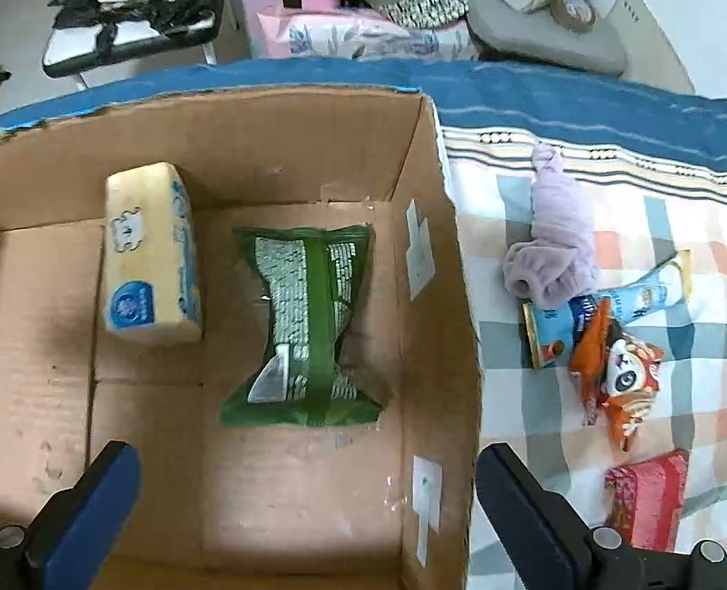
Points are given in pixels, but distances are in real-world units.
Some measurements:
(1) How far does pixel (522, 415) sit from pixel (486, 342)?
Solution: 53mm
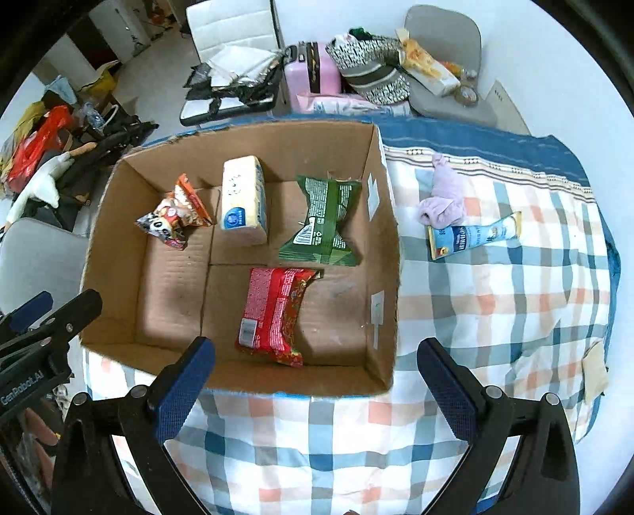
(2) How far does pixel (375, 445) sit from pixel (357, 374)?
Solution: 126mm
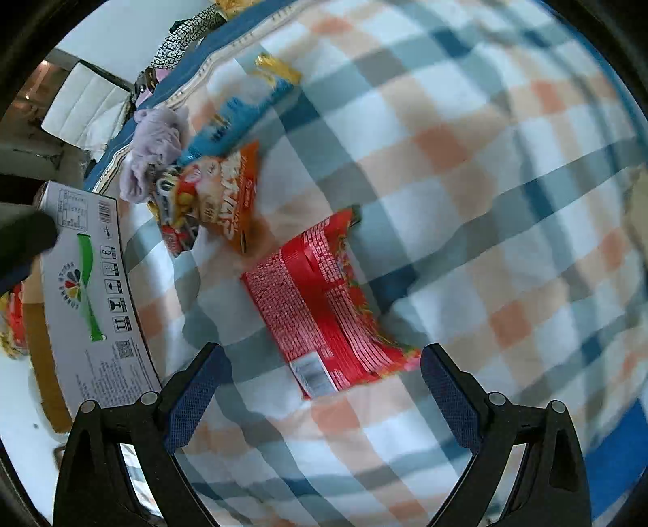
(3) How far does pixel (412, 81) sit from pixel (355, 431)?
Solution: 245mm
